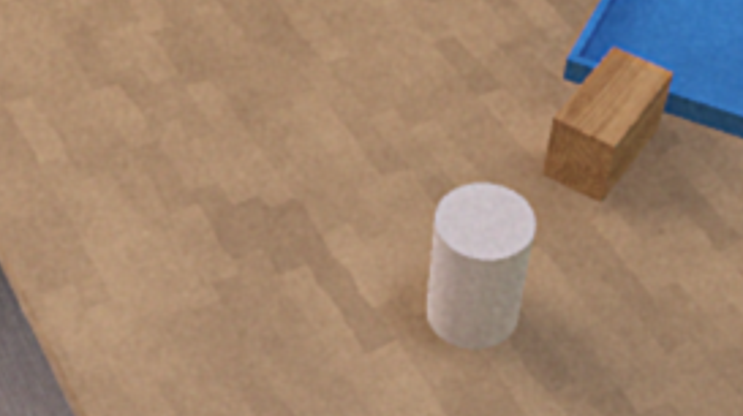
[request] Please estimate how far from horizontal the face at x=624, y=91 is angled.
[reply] 0°
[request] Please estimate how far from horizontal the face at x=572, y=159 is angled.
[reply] 90°
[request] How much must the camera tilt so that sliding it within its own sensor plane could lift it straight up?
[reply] 49°
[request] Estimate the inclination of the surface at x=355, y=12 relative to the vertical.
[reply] 90°
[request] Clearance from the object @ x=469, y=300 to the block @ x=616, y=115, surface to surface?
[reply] 0.07m
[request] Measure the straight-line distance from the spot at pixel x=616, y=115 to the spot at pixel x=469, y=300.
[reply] 0.13m
